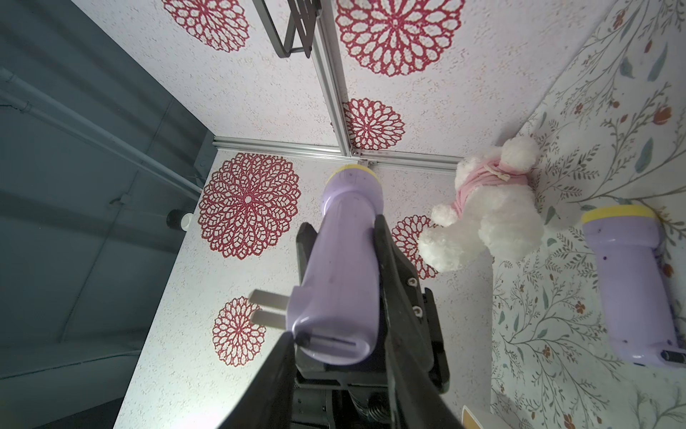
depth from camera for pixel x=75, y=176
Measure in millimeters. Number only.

2033

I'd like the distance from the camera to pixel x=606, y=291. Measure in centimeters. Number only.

21.3

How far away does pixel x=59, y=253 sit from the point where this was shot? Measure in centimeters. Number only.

200.6

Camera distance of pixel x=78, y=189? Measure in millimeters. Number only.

2064

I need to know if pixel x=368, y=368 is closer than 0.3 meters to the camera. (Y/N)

Y

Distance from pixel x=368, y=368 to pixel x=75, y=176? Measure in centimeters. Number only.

298.0

